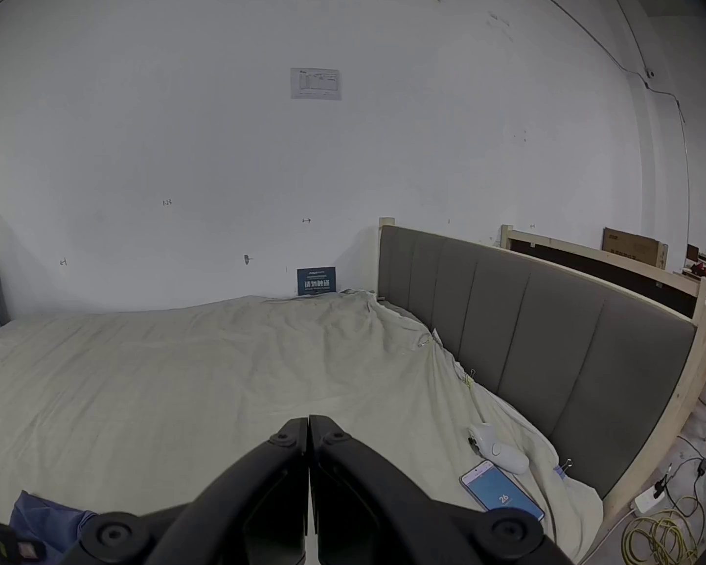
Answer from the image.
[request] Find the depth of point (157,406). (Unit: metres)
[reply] 0.46
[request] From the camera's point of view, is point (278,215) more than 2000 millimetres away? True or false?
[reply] false
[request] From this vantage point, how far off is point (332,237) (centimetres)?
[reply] 125
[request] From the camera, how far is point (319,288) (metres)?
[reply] 1.29
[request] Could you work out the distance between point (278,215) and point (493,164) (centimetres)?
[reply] 124
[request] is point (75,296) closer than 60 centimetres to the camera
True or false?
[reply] false
